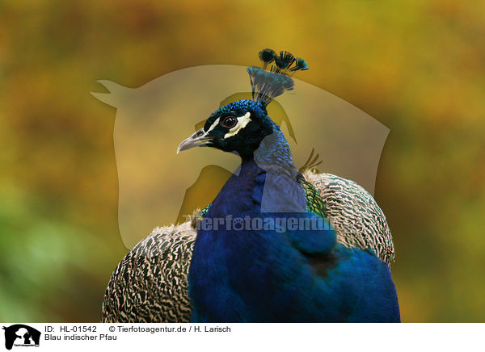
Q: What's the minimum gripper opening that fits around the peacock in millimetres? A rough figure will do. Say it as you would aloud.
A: Two hundred eighty millimetres
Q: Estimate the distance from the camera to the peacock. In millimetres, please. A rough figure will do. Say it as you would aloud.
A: Seven hundred ten millimetres
